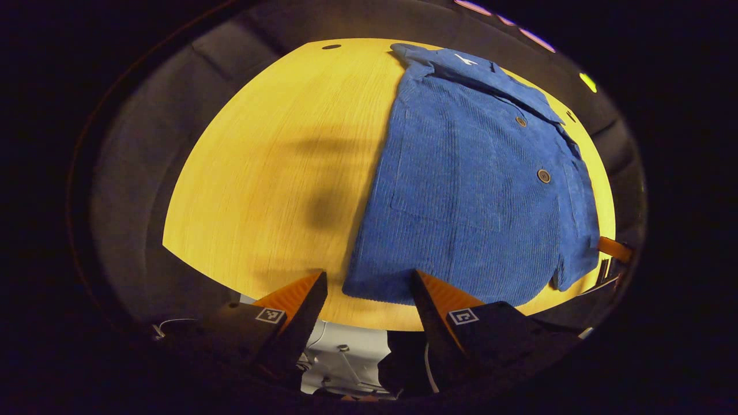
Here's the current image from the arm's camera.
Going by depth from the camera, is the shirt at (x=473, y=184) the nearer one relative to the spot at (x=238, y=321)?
nope
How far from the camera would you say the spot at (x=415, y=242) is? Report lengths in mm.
approx. 151 mm
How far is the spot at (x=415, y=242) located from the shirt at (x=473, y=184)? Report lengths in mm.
approx. 90 mm
